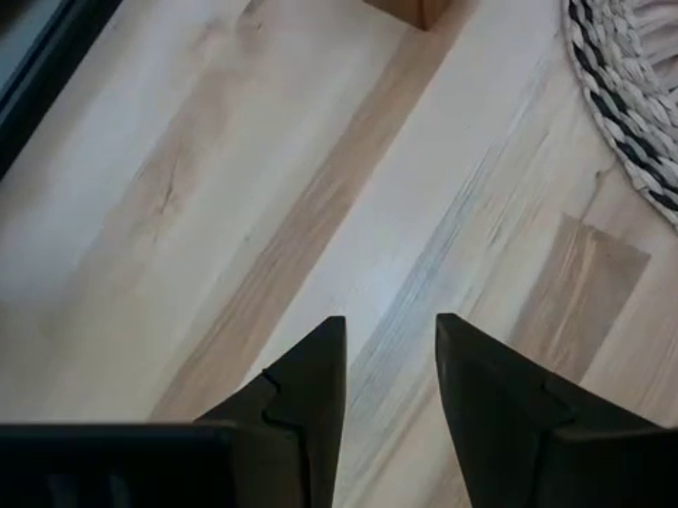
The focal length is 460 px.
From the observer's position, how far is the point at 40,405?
0.842ft

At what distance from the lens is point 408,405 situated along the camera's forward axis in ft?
0.669

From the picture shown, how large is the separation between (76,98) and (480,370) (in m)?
0.321

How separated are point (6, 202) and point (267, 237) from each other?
0.187 m

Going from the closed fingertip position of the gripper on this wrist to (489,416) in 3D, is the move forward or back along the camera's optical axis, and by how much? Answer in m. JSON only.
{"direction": "back", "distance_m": 0.036}

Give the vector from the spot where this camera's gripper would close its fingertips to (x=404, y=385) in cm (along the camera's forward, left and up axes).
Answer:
(9.7, -1.7, -4.0)

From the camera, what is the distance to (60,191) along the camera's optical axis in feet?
0.944

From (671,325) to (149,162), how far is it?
0.278 meters

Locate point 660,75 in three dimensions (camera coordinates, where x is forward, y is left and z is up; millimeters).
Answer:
(201, -145, 81)

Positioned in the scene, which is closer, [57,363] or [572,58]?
[572,58]

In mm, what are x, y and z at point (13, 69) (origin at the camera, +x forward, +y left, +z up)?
(307, 215, 122)

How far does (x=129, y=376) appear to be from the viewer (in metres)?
0.246

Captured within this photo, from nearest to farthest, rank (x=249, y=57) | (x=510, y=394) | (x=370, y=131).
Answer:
(x=510, y=394) < (x=370, y=131) < (x=249, y=57)

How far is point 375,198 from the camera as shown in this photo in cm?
23.0

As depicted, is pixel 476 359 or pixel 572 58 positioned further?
pixel 572 58

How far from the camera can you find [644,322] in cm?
18.6

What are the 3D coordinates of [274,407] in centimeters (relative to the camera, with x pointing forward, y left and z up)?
(6.4, 0.9, -2.1)

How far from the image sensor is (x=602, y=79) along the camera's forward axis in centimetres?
20.8

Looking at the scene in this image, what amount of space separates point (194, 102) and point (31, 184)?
0.397 feet

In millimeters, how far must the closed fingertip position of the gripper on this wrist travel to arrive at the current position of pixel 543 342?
115

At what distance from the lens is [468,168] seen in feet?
0.723

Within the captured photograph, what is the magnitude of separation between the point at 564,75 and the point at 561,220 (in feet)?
0.240

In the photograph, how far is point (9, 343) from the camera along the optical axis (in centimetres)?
27.2

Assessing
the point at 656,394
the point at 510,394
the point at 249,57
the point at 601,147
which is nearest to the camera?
the point at 510,394

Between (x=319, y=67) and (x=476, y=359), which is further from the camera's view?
(x=319, y=67)

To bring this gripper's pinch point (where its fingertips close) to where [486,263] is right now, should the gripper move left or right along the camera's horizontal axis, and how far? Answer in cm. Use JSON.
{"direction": "right", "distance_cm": 5.5}

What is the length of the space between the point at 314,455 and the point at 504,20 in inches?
9.43
